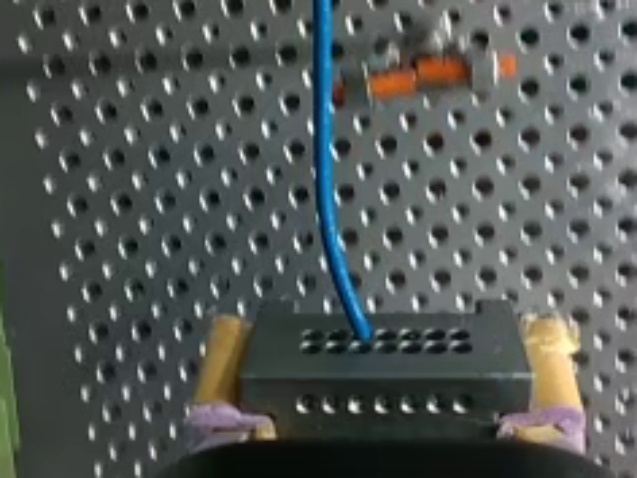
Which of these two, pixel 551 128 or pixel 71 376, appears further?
pixel 71 376

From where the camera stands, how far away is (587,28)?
0.307 m

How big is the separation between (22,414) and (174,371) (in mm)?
80

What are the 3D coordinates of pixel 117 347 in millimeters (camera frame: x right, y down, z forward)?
(-91, 49, 380)

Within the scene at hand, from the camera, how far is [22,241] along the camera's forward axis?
365 mm

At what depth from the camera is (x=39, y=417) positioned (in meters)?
0.399

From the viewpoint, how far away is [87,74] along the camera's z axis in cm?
34.0

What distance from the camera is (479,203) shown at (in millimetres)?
330

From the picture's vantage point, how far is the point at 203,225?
13.72 inches

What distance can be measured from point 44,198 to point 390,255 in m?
0.150

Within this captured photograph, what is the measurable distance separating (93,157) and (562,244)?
0.199m

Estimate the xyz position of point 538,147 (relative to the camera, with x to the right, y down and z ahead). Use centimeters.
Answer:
(8.8, -3.7, 32.1)

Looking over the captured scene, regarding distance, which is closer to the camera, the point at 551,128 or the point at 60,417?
the point at 551,128

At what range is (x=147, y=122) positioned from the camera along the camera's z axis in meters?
0.341

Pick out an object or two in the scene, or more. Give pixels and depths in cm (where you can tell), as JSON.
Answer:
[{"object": "blue cable", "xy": [325, 125]}, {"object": "orange-marked post", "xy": [425, 79], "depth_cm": 17.8}, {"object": "black connector block", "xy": [390, 384]}]

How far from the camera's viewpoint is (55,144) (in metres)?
0.351

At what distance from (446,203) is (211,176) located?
9.8cm
